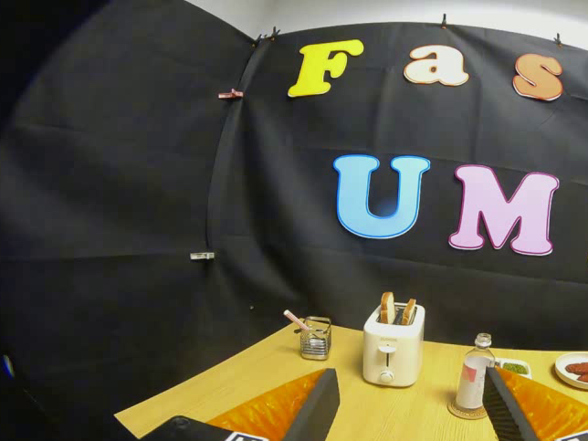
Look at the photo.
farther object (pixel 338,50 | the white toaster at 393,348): pixel 338,50
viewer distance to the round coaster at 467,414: 36.0 centimeters
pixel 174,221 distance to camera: 99.5 centimeters
